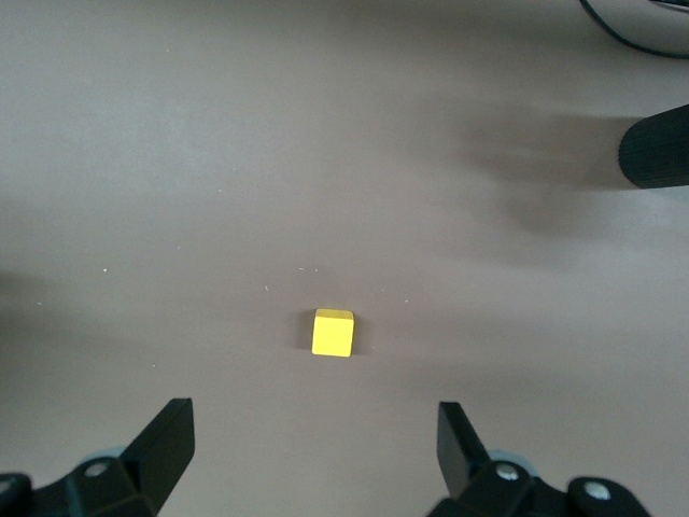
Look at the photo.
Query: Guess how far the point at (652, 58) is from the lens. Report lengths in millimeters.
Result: 547 millimeters
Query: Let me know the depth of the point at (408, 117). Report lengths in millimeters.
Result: 547 millimeters
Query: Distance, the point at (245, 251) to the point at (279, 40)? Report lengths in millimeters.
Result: 277 millimeters
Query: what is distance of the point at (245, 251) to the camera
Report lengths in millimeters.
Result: 562 millimeters
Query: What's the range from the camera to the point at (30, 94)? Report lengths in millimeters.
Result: 532 millimeters
